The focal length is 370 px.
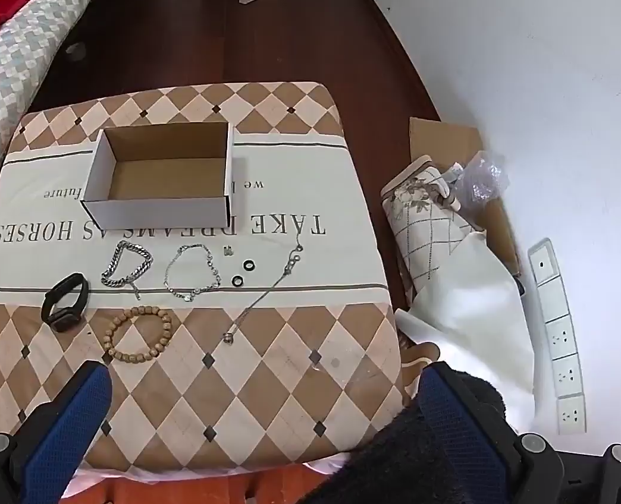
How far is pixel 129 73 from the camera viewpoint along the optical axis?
1.167 meters

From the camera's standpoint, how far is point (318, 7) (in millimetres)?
1551

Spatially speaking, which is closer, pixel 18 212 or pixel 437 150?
pixel 18 212

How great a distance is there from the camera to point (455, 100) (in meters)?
1.060

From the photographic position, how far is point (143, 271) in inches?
16.27

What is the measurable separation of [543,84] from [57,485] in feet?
3.232

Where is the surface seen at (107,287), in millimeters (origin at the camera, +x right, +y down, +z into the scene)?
(-245, 43, 398)

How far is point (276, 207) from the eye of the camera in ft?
1.583

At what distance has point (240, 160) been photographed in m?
0.506

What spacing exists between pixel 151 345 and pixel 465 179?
0.849 m

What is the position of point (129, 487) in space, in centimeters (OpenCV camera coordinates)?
(-39.2, 53.7, 63.1)

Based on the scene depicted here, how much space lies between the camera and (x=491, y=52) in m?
0.836

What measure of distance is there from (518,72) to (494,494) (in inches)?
39.00

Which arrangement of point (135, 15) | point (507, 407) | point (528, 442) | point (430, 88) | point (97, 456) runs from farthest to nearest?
point (135, 15) > point (430, 88) > point (507, 407) > point (97, 456) > point (528, 442)

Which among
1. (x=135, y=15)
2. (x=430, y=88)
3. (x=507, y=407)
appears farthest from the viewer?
(x=135, y=15)

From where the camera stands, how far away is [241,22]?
1.397 meters

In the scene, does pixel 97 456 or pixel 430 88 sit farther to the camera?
pixel 430 88

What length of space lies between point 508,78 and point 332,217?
717 mm

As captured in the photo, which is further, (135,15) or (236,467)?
(135,15)

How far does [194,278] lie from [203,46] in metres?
1.267

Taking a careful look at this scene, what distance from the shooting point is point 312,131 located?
0.552 metres

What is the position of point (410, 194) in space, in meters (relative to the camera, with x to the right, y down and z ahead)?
(0.239, -0.136, 0.841)

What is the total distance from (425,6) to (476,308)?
110.6 centimetres
